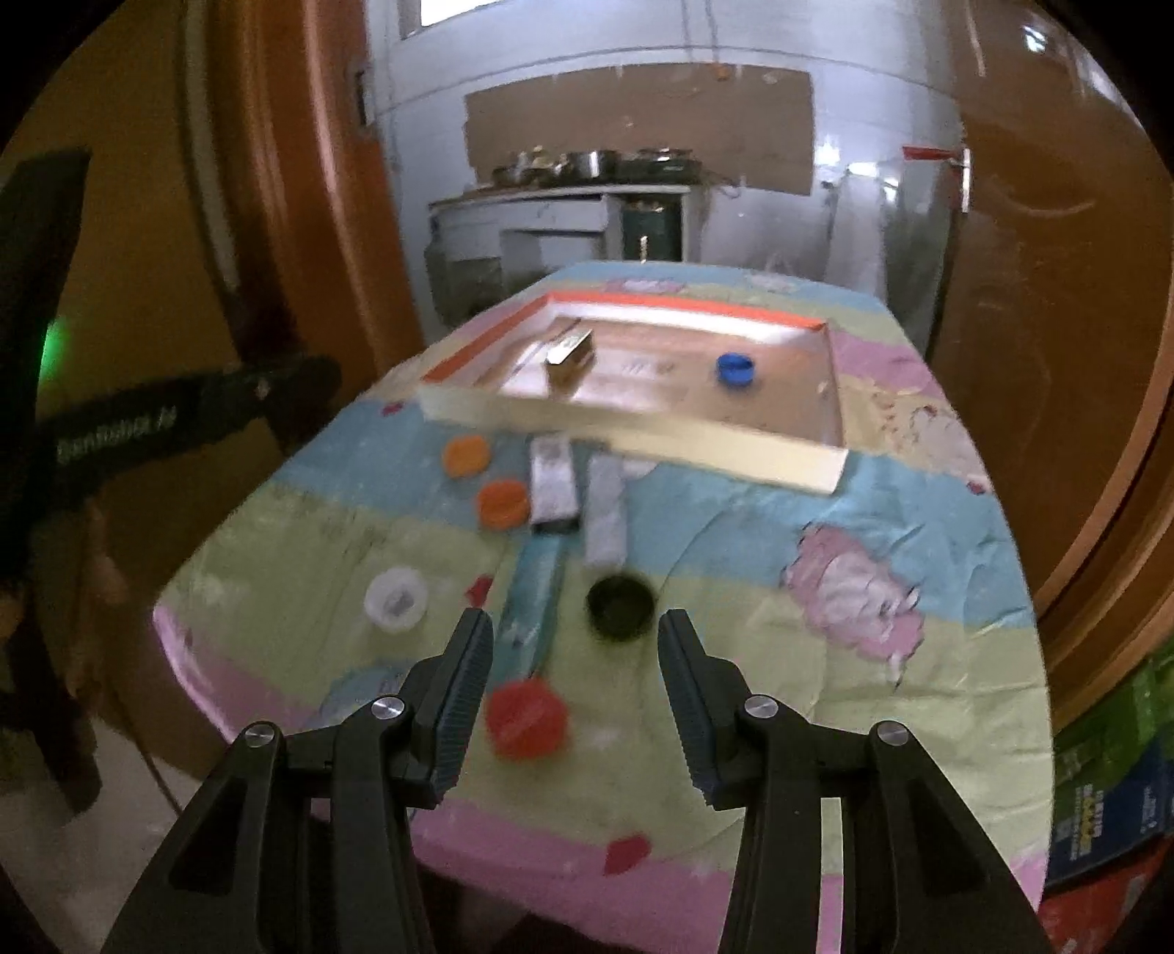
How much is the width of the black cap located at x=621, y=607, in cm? Approximately 3.0 centimeters.
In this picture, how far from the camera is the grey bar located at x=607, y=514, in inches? 8.6 inches or so.
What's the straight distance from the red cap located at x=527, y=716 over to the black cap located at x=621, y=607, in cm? Somewhere around 6.5 centimeters.
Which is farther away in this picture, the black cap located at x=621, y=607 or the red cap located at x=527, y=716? the black cap
